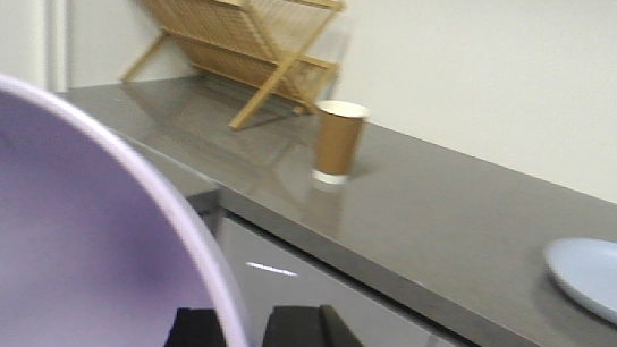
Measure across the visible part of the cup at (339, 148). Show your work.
Real size ~ 15.2 cm
Edges: (338, 183), (342, 100)
Size in pixels = sqrt((342 - 338)**2 + (183 - 100)**2) = 83 px
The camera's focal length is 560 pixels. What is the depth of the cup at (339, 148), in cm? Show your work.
Depth = focal length * real size / size in pixels = 560 * 15.2 / 83 = 102.6 cm
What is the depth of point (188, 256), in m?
0.132
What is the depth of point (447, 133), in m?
1.298
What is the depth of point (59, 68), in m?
1.333
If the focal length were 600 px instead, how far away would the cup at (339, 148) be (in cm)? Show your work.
Depth = focal length * real size / size in pixels = 600 * 15.2 / 83 = 109.9 cm
